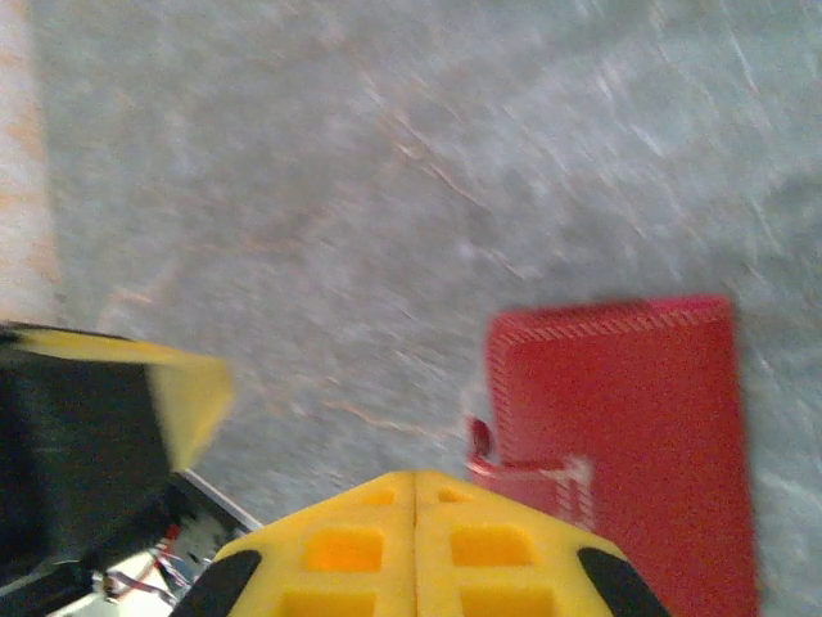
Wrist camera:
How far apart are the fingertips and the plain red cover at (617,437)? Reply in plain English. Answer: Right now, the plain red cover at (617,437) is 2.9 in from the gripper tips.
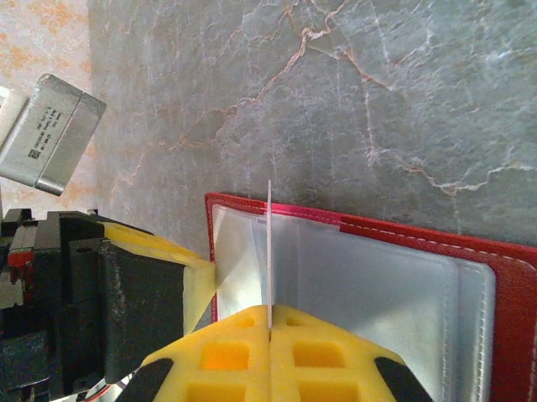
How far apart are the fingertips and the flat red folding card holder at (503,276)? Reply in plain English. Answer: Right now, the flat red folding card holder at (503,276) is 2.3 in from the gripper tips.
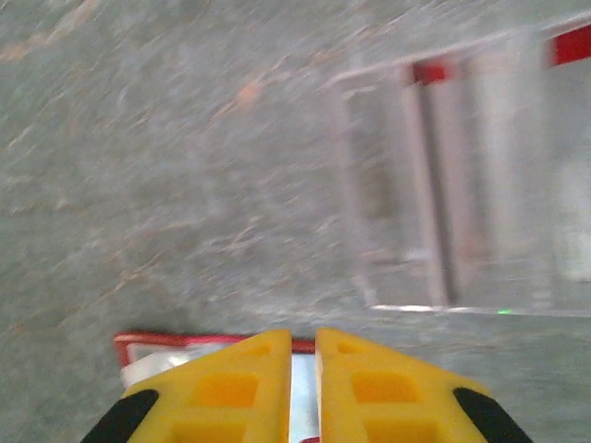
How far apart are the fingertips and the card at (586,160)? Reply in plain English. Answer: Right now, the card at (586,160) is 4.9 in from the gripper tips.
